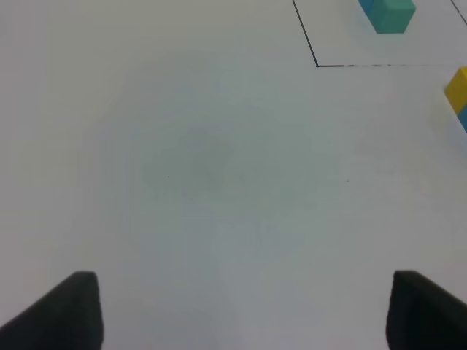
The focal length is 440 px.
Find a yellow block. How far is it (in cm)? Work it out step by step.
Position in the image: (456, 90)
Opposite edges: (455, 74), (455, 112)
Size in pixels = 112 - 74 = 38 px
Actual size ~ 4.3 cm
Distance = focal length * actual size / size in pixels = 440 * 4.3 / 38 = 49.8 cm
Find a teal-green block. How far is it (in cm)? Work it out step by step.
Position in the image: (390, 16)
Opposite edges: (368, 16), (411, 16)
Size in pixels = 411 - 368 = 43 px
Actual size ~ 5.8 cm
Distance = focal length * actual size / size in pixels = 440 * 5.8 / 43 = 59.3 cm
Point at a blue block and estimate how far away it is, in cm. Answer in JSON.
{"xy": [462, 116], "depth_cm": 49.3}
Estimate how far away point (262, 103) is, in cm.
48.2
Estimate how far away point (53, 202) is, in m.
0.390
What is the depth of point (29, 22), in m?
0.539
